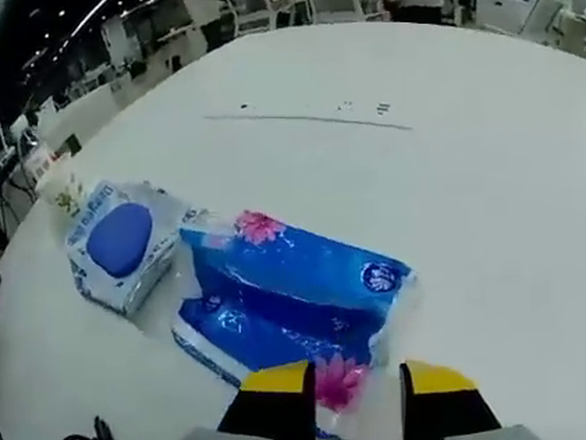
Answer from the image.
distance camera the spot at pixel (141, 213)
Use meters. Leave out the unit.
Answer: 0.26
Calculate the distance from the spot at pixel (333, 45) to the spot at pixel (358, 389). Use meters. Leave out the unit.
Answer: 0.61
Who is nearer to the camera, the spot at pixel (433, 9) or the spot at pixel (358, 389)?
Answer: spot at pixel (358, 389)
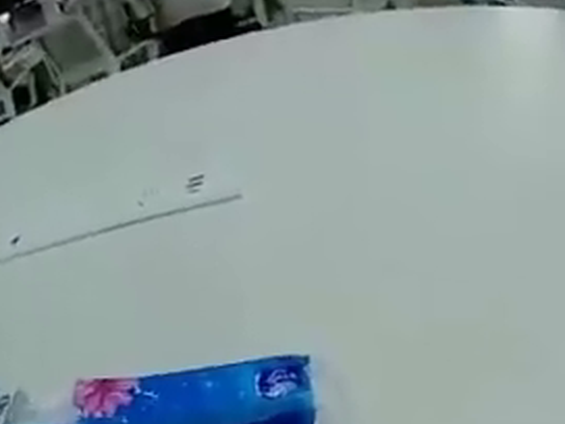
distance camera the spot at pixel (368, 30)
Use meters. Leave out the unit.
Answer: 0.74
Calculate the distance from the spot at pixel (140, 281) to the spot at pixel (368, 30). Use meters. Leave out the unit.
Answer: 0.64
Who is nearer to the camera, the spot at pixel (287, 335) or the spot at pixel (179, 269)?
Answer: spot at pixel (287, 335)
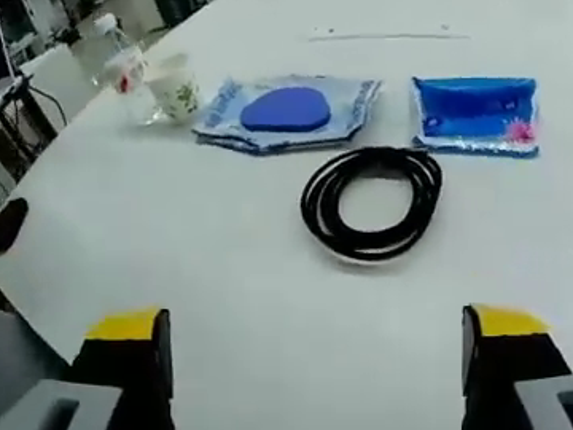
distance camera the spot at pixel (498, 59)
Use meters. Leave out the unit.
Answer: 0.35
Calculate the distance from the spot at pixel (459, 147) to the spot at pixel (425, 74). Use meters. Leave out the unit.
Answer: 0.14
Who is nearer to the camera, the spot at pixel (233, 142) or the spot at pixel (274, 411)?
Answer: spot at pixel (274, 411)
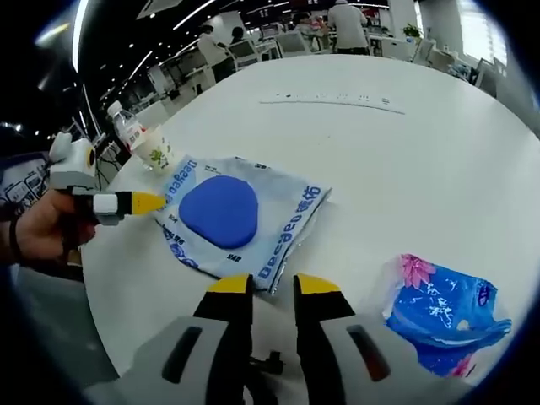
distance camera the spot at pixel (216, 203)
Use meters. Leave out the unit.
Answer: 0.17
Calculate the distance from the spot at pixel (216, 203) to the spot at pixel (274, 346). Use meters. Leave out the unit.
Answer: 0.14
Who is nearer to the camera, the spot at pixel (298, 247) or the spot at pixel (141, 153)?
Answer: spot at pixel (298, 247)
